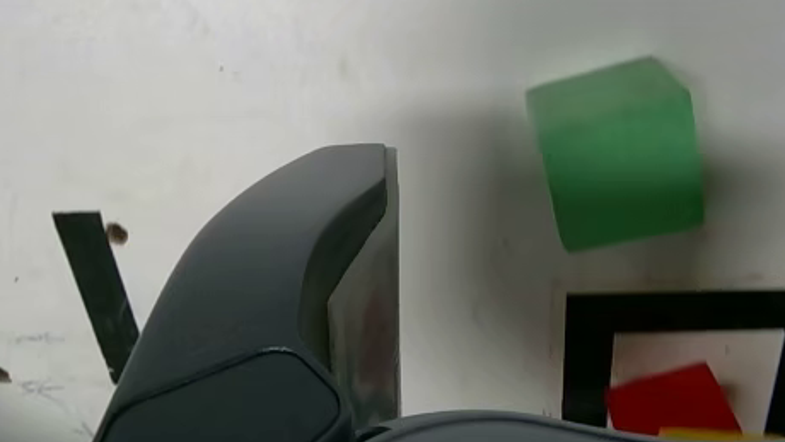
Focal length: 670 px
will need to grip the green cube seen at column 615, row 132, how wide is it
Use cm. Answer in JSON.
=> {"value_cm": 3.9}
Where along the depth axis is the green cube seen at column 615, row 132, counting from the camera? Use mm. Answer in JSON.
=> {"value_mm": 175}
